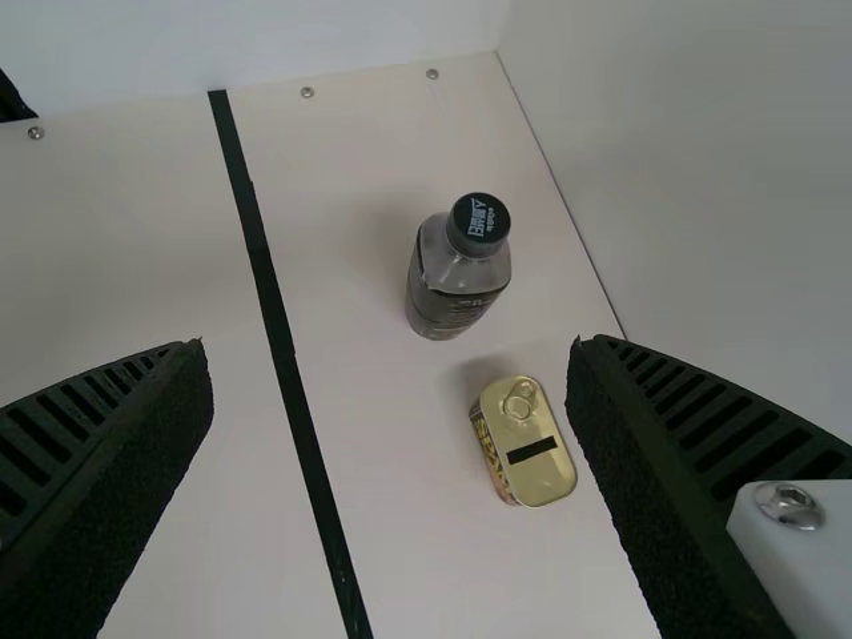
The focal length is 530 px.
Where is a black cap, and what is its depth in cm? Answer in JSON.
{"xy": [477, 222], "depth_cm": 33.1}
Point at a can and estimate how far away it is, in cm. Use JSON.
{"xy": [534, 473], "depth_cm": 40.0}
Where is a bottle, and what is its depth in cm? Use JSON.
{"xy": [459, 269], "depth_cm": 35.3}
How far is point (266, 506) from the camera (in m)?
0.406
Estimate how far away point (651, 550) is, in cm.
7.6
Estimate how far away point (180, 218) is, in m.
0.477
